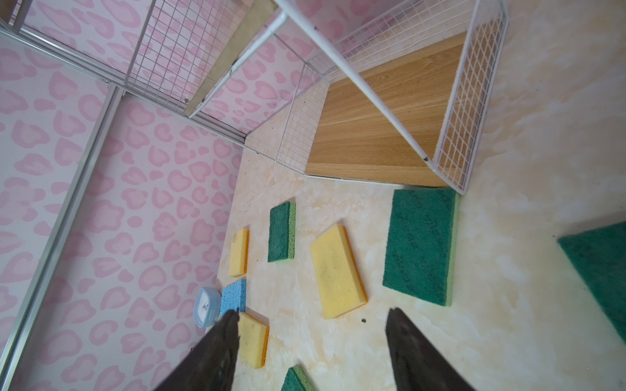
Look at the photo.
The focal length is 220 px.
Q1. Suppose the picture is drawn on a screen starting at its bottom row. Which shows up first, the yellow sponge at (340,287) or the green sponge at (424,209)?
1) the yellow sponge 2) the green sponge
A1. 1)

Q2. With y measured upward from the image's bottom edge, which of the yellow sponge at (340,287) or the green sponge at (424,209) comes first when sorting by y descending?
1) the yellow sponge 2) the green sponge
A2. 2)

